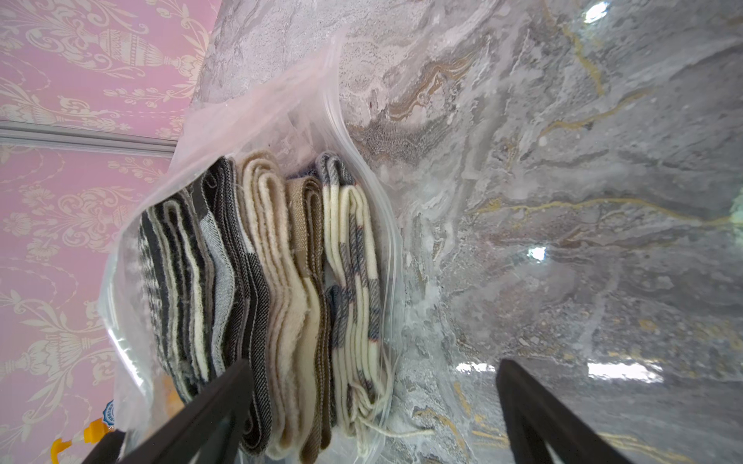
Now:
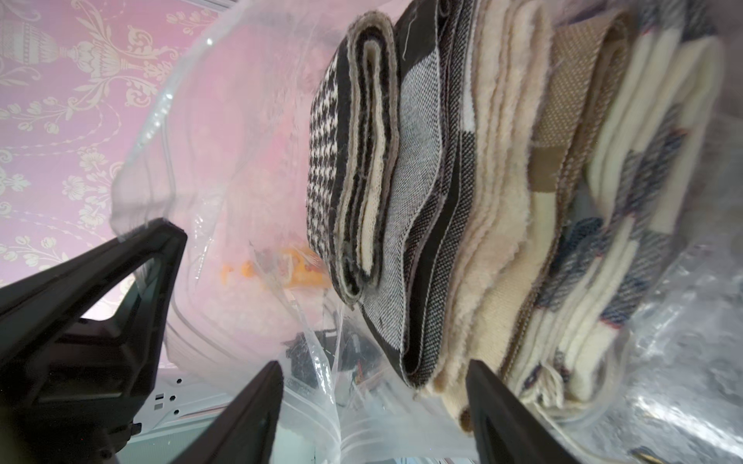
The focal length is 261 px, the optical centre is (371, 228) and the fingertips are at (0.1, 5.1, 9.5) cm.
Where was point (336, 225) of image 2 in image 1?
[169, 350]
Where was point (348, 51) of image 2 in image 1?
[148, 214]
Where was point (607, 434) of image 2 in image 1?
[403, 410]
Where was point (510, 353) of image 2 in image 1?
[325, 389]
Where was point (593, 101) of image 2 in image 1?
[311, 223]
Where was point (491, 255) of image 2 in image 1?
[290, 327]
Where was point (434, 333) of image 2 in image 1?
[264, 403]
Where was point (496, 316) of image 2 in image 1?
[305, 368]
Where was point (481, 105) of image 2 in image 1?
[253, 236]
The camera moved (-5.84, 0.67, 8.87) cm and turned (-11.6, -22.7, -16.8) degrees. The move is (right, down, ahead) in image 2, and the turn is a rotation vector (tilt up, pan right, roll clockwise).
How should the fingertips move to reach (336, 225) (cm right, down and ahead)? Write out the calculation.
Match in image 1: (169, 350)
Lens distortion: small
Corrected for the turn = (169, 350) rotated by (11.6, 22.7, 16.8) degrees = (293, 239)
Parallax in x = 293 − 336 = -43 px
Pixels from centre = 293 − 371 = -78 px
Depth = (focal length × move right − pixels from centre × move ahead) / parallax = (261 × (-5.84) − (-78) × 8.87) / (-43) = (-1524.24 − (-691.86)) / (-43) = -832.38 / (-43) = 19.4 cm
Right of the camera = (x − centre x) × depth / focal length = (336 − 371) × 19.4 / 261 = -2.6 cm
Down from the camera = (y − centre y) × depth / focal length = (225 − 228) × 19.4 / 261 = -0.2 cm
Offset = (right, down, depth) − fingertips = (-2.6, -0.2, 19.4) − (0.1, 5.1, 9.5) = (-2.7, -5.3, 9.9) cm
Would the fingertips close on that exact spot? no
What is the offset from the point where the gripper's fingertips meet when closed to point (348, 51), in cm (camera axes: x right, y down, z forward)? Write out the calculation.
Match in image 1: (148, 214)
Lens distortion: small, but non-square pixels can throw off triangulation
Depth by eye ≈ 17.8 cm
Right of the camera ≈ -1.6 cm
Down from the camera ≈ -11.3 cm
Offset = (right, down, depth) − fingertips = (-1.6, -11.3, 17.8) − (0.1, 5.1, 9.5) = (-1.7, -16.4, 8.3) cm
Would the fingertips close on that exact spot? no
